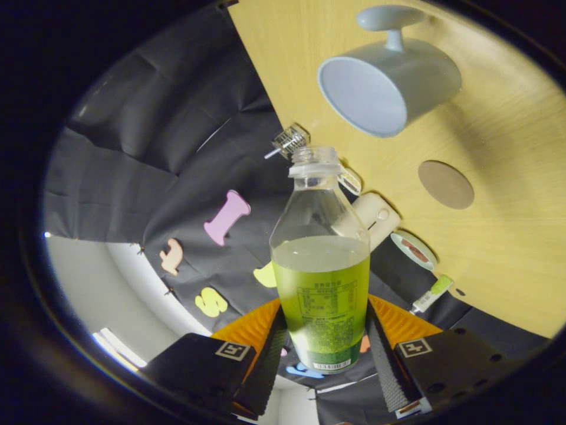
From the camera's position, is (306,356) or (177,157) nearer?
(306,356)

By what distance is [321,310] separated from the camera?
94 mm

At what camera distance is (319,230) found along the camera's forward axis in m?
0.098

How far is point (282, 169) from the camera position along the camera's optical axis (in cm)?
84.7

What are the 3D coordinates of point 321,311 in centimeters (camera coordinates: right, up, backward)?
(1.9, -6.6, -9.4)

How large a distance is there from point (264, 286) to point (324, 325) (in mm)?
900

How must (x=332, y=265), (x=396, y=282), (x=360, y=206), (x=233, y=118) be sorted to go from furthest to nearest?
(x=233, y=118) → (x=396, y=282) → (x=360, y=206) → (x=332, y=265)

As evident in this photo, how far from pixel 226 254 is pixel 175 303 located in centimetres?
99.4

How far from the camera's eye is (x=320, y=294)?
9.3 cm

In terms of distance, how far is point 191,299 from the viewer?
1039mm

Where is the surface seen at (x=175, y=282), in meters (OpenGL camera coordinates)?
(-0.768, -0.522, -1.055)

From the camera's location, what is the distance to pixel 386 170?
0.378 meters

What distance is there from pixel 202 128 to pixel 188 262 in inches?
34.23

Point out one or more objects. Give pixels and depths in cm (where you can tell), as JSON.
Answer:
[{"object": "clear plastic bottle", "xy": [321, 260]}, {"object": "round brown coaster", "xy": [446, 184], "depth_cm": 22.3}, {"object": "pale grey-blue cup", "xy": [387, 85]}, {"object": "wooden table", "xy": [528, 195]}, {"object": "round tin", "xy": [414, 250]}, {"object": "small green-and-white tube", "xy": [431, 294]}]

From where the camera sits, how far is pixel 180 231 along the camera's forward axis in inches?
39.81

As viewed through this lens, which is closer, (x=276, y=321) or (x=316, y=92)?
(x=276, y=321)

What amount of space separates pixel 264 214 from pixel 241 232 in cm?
16.2

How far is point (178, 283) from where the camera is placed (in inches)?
41.29
